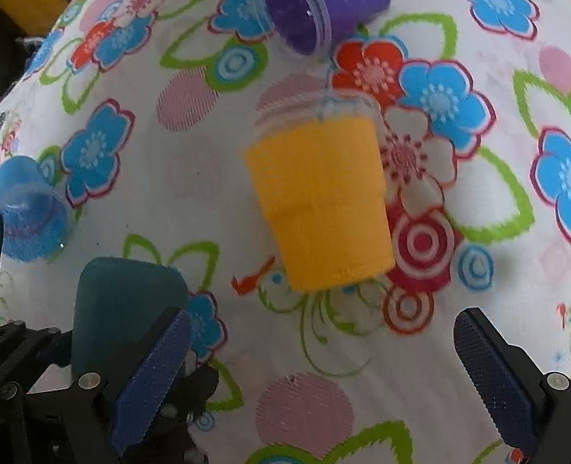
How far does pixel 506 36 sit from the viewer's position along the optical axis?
190 millimetres

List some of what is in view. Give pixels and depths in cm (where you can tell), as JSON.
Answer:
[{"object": "flowered tablecloth", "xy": [512, 280], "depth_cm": 16.4}, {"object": "purple cup", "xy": [324, 6], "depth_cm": 15.6}, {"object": "blue cup", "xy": [28, 211]}, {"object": "orange cup", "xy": [324, 200], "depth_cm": 13.8}]

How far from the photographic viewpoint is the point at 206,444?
184 millimetres

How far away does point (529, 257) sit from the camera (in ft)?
0.537

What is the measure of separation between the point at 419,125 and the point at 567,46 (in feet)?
0.617

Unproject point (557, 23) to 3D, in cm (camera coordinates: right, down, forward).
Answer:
(24.8, -19.5, 18.2)

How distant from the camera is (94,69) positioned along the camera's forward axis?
0.263 m

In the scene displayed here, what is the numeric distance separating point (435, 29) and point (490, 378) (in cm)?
24.3

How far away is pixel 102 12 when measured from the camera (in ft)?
0.936

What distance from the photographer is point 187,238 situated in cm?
20.8

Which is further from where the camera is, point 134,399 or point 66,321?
point 66,321

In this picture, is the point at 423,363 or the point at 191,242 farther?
the point at 191,242

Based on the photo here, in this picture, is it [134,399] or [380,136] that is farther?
[380,136]

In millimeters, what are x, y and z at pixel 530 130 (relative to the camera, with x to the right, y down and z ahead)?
(169, -70, 175)

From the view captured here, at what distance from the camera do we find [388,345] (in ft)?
0.571

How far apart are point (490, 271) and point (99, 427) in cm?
19.9

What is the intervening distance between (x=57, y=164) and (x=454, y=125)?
0.328 metres

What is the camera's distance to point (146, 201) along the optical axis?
0.220 metres
